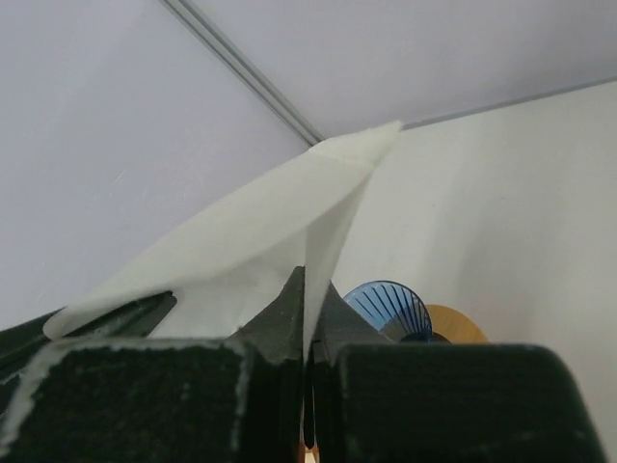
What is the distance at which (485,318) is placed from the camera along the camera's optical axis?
44.9 centimetres

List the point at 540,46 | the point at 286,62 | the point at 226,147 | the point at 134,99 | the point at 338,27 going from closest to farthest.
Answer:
the point at 540,46, the point at 338,27, the point at 134,99, the point at 286,62, the point at 226,147

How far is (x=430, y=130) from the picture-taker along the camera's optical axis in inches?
26.86

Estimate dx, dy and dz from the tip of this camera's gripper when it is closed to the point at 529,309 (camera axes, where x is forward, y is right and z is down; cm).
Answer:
(27.2, 24.6, 6.8)

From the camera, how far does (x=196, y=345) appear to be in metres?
0.034

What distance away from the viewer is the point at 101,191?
24.42 inches

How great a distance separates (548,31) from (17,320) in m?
0.842

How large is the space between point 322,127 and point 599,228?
58.2 cm

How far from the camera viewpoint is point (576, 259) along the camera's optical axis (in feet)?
1.363

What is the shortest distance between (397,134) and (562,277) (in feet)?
1.344

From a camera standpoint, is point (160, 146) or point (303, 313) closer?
point (303, 313)

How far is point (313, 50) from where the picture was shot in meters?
0.668

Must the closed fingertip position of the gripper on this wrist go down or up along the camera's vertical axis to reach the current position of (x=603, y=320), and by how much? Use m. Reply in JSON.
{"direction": "down", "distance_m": 0.070}

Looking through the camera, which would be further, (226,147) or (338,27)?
(226,147)

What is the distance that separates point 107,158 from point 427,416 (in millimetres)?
706

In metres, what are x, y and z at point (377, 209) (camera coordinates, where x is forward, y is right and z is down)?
(0.669, 0.114, -0.042)

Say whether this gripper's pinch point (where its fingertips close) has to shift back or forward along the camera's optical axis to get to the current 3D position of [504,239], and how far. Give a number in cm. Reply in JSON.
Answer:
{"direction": "forward", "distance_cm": 33.4}

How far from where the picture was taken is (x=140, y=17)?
2.149ft

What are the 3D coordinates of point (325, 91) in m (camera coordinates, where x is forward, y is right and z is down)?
(0.747, 0.025, -0.283)

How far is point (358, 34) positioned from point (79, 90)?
0.455 metres

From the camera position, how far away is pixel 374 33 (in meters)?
0.587

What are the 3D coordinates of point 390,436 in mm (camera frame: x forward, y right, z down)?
(29, 6, 16)

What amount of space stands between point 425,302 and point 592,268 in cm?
19.3

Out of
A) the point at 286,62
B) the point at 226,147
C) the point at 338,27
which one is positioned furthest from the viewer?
the point at 226,147

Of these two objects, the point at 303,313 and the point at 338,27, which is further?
the point at 338,27

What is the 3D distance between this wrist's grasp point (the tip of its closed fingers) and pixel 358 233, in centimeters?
52.8

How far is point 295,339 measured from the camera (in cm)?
8.0
